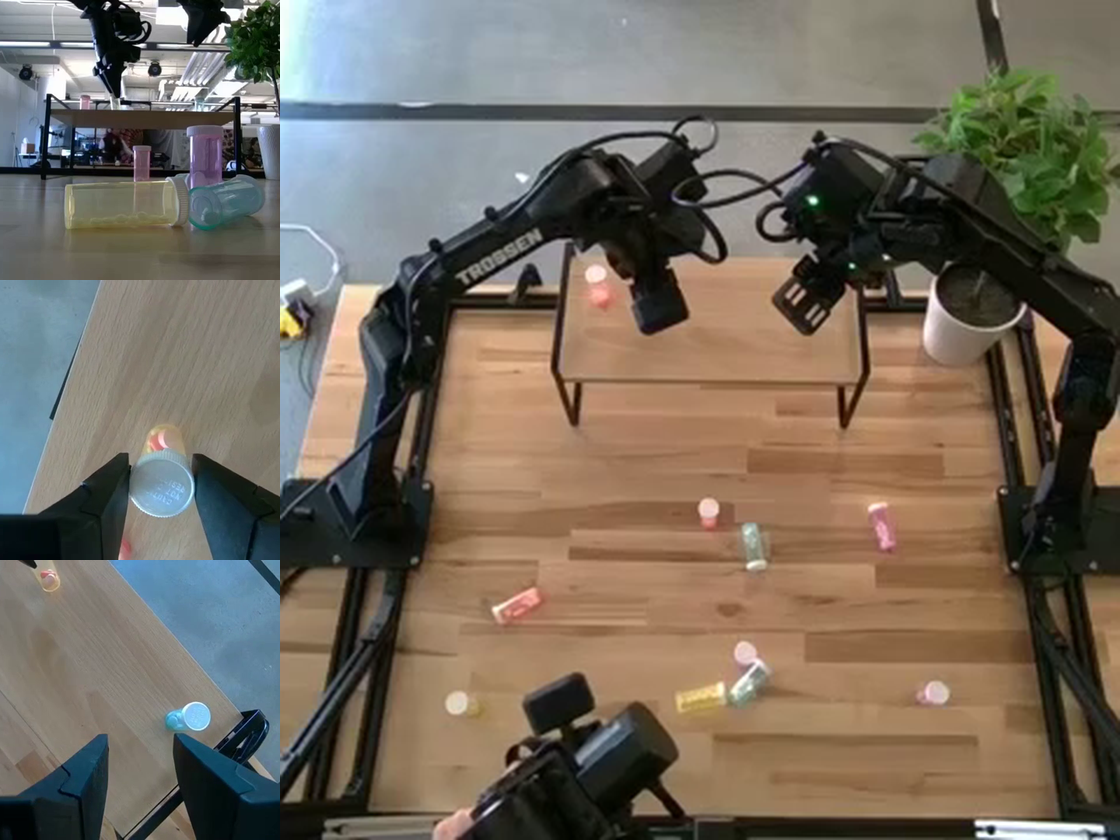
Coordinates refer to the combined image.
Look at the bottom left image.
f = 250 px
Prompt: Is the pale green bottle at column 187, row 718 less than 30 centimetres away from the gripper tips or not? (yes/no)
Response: Yes

